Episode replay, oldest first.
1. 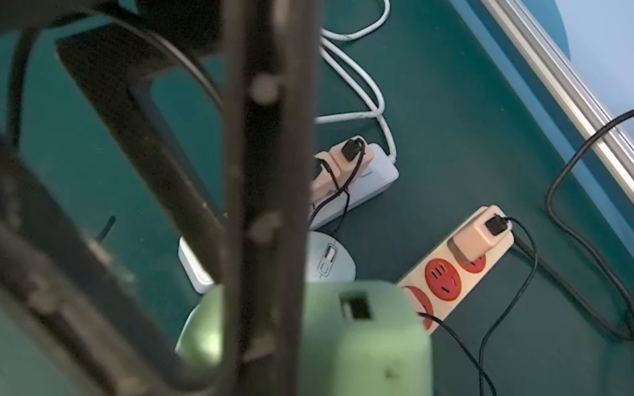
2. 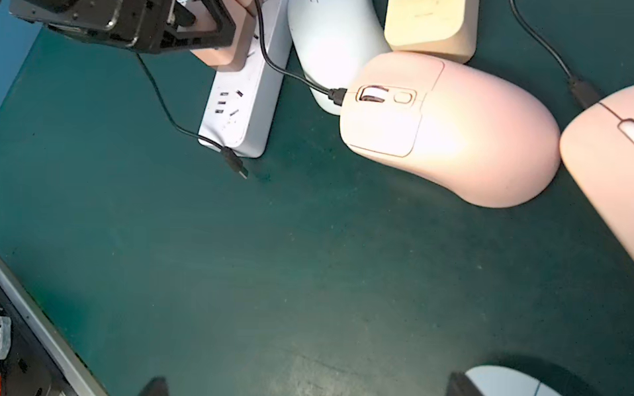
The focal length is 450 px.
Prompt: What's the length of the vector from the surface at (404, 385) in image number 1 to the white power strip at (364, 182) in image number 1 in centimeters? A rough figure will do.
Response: About 40 centimeters apart.

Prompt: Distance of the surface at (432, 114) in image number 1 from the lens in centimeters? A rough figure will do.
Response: I'd say 60 centimeters.

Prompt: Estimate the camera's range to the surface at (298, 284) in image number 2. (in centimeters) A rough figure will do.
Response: 28 centimeters from the camera.

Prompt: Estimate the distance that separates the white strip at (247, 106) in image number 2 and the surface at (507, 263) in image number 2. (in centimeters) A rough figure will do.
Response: Looks like 18 centimeters.

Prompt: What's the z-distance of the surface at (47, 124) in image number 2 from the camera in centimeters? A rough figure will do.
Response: Looks like 48 centimeters.

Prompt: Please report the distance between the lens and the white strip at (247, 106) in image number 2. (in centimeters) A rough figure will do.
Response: About 30 centimeters from the camera.

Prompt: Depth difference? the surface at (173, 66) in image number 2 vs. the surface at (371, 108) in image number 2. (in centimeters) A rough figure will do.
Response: It's 16 centimeters farther away.

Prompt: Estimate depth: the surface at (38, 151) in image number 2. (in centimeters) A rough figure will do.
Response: That's 47 centimeters.

